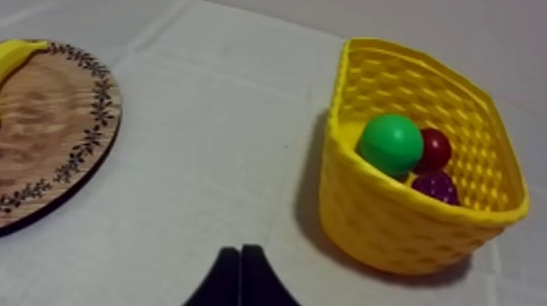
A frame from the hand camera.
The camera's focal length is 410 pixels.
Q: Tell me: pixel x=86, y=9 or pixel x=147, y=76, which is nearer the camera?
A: pixel x=147, y=76
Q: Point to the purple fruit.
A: x=438, y=186
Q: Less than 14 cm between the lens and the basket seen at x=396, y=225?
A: no
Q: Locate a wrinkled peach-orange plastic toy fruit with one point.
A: no wrinkled peach-orange plastic toy fruit in view
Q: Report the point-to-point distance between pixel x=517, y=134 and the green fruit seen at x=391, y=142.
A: about 32.7 cm
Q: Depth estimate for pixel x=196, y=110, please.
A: about 42.1 cm
